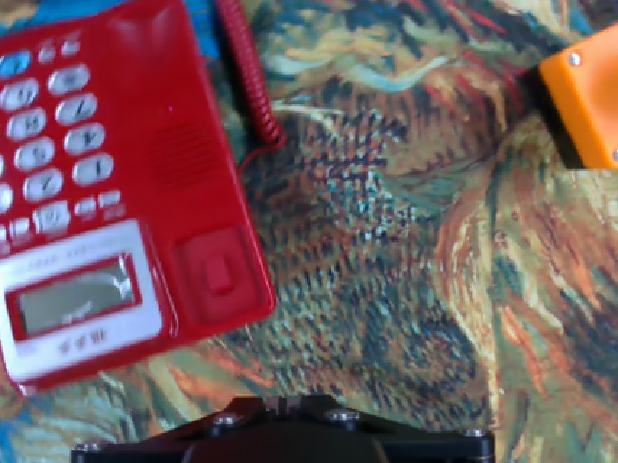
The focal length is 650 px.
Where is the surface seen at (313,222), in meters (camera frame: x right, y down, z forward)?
(0.003, -0.006, 0.427)

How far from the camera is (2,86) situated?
1.275 feet

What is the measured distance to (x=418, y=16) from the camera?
0.42 meters

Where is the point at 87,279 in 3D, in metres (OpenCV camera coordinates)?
(-0.127, 0.028, 0.371)

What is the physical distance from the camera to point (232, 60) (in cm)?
41.9

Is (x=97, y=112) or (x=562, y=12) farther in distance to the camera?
(x=562, y=12)

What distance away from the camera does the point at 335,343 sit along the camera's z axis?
43.1 cm

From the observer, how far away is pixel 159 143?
0.38 metres

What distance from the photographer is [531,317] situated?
0.43 meters

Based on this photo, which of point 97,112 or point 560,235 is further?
point 560,235

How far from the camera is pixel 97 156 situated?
0.38 m

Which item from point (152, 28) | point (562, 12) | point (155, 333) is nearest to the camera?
point (155, 333)

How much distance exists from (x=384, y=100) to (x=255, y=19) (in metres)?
0.10

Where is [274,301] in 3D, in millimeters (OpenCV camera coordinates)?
(-20, 41, 383)

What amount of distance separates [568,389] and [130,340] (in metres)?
0.28

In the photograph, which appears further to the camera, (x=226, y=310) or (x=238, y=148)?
(x=238, y=148)

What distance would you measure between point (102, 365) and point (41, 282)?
0.06 metres

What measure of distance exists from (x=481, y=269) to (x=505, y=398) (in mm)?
87

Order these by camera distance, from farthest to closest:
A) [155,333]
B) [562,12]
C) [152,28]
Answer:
[562,12] > [152,28] > [155,333]

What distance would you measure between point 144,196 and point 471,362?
9.31 inches

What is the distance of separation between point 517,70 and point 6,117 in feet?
1.04

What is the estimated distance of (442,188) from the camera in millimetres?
427

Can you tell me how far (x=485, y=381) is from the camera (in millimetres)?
436
